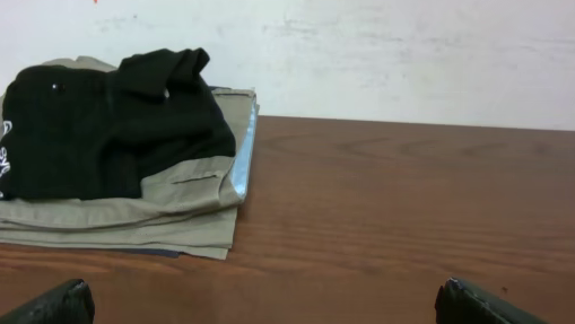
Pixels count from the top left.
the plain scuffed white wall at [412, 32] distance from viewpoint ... 56.0 cm
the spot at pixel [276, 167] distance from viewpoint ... 47.3 cm
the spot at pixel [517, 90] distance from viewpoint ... 63.0 cm
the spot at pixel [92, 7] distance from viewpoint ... 49.1 cm
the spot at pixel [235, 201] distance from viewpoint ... 33.0 cm
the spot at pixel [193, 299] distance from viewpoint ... 28.5 cm
